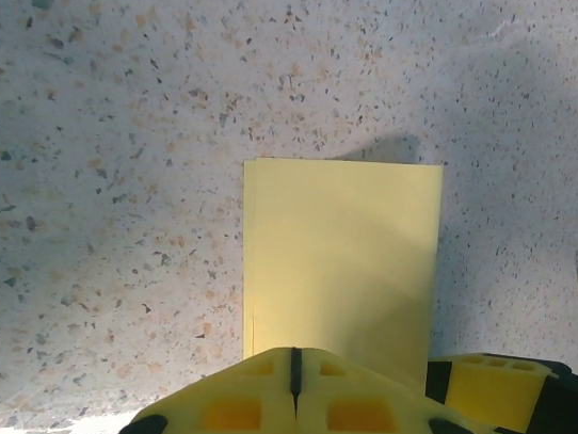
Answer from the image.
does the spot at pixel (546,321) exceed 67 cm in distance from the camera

No.

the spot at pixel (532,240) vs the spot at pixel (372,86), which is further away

spot at pixel (532,240)

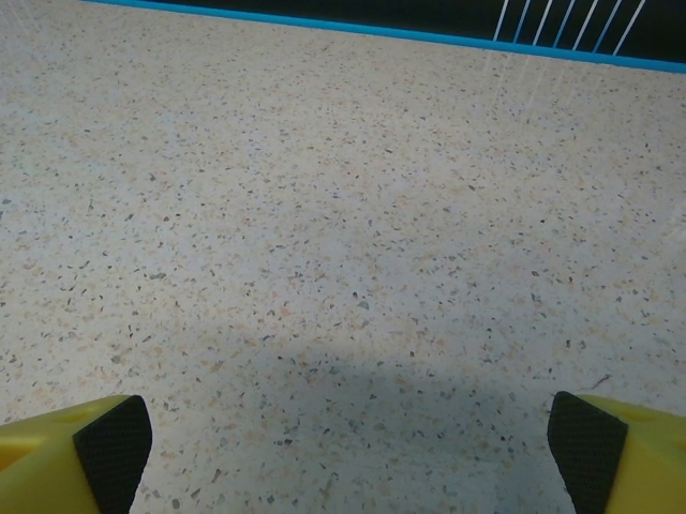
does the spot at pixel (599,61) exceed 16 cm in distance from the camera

Yes.

